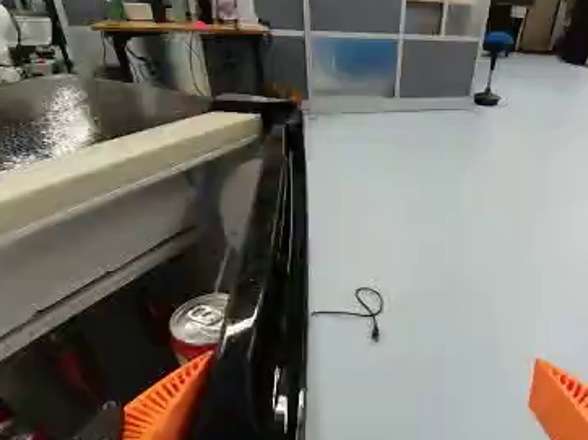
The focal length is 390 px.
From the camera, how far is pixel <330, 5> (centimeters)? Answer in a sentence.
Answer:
The distance between the lens and pixel <330, 5> is 349.8 centimeters.
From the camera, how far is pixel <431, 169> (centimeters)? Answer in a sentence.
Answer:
The distance between the lens and pixel <431, 169> is 258.5 centimeters.
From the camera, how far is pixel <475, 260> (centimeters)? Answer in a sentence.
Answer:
The distance between the lens and pixel <475, 260> is 159.4 centimeters.
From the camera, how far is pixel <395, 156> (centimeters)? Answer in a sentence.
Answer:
The distance between the lens and pixel <395, 156> is 283.3 centimeters.
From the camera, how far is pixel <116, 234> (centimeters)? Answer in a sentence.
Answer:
The distance between the lens and pixel <116, 234> is 47.4 centimeters.
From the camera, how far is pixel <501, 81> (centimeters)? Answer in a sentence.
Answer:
The distance between the lens and pixel <501, 81> is 565.7 centimeters.
